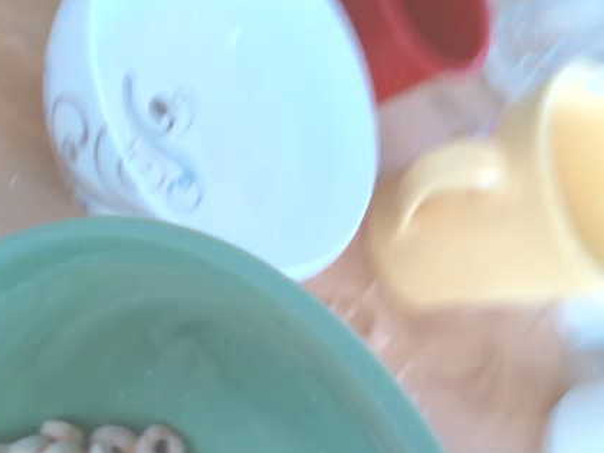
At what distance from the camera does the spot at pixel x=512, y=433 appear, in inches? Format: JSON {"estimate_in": 19.7}
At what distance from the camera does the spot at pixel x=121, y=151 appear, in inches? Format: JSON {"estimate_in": 10.6}
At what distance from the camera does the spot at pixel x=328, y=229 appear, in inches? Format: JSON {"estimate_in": 13.5}
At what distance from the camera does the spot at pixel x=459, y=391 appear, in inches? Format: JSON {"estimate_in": 18.7}
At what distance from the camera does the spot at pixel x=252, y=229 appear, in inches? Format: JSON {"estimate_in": 14.1}
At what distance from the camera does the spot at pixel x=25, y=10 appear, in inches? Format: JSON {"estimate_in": 13.4}
